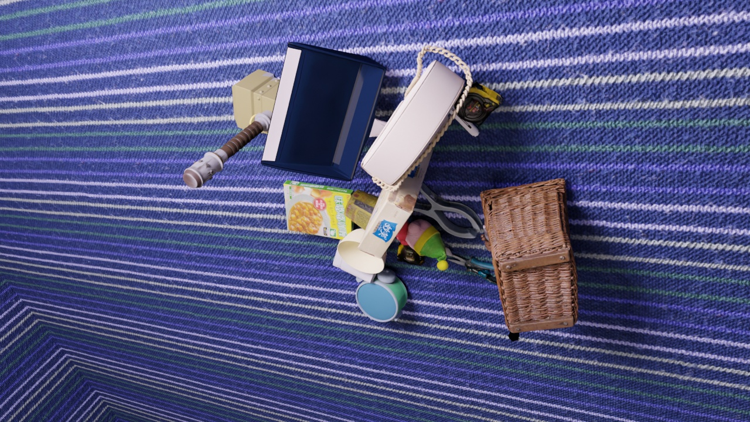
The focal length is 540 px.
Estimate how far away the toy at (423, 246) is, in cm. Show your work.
Edges: (396, 238), (448, 263)
True size ~ 12.6 cm
Apparent size = sqrt((448 - 396)**2 + (263 - 238)**2) = 58 px
Distance from the camera = focal length * true size / apparent size = 540 * 12.6 / 58 = 117.3 cm
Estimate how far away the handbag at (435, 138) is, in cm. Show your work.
Edges: (447, 49), (393, 191)
True size ~ 26.0 cm
Apparent size = sqrt((447 - 393)**2 + (191 - 49)**2) = 152 px
Distance from the camera = focal length * true size / apparent size = 540 * 26.0 / 152 = 92.4 cm
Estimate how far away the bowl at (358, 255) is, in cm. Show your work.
Edges: (349, 232), (375, 274)
True size ~ 11.4 cm
Apparent size = sqrt((375 - 349)**2 + (274 - 232)**2) = 49 px
Distance from the camera = focal length * true size / apparent size = 540 * 11.4 / 49 = 125.6 cm
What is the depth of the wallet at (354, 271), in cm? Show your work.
Edges: (333, 257), (372, 281)
True size ~ 11.4 cm
Apparent size = sqrt((372 - 333)**2 + (281 - 257)**2) = 46 px
Distance from the camera = focal length * true size / apparent size = 540 * 11.4 / 46 = 133.8 cm
